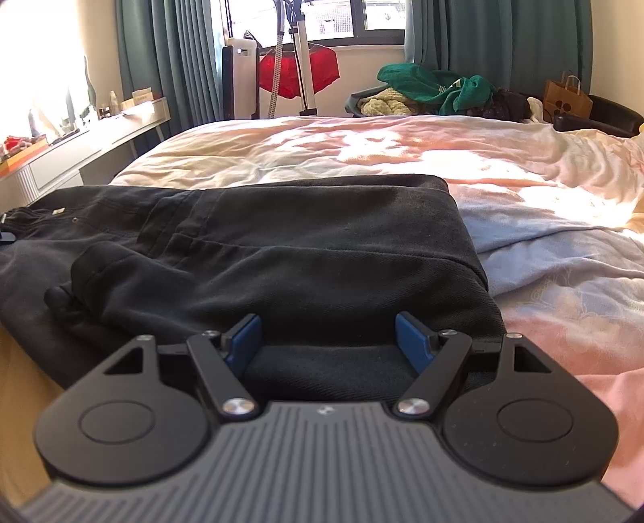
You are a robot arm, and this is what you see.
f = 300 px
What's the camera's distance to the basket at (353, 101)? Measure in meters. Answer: About 1.425 meters
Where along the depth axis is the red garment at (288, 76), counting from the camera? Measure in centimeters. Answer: About 123.4 centimeters
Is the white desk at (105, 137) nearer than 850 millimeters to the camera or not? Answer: No
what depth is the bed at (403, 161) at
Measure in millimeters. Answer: About 461 millimeters
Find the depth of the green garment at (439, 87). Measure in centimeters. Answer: About 131.8 centimeters
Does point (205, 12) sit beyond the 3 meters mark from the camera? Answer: No
